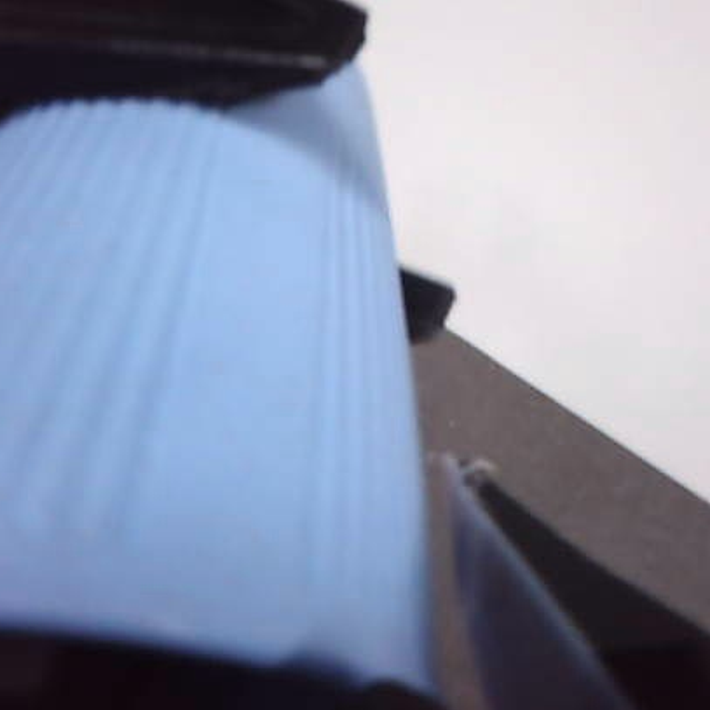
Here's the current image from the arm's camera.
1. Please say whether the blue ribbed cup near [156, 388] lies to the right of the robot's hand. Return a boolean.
false
